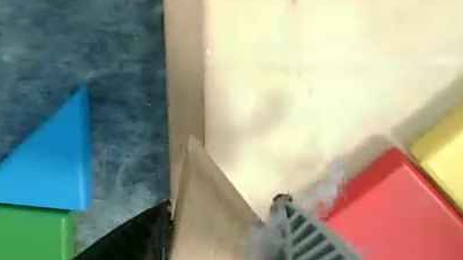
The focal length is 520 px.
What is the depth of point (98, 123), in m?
0.141
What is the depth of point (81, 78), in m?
0.136
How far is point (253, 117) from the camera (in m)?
0.136
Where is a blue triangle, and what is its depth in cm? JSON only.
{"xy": [47, 171], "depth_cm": 13.9}
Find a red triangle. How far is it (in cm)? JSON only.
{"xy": [397, 221], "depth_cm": 13.6}
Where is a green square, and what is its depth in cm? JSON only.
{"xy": [6, 247], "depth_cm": 14.8}
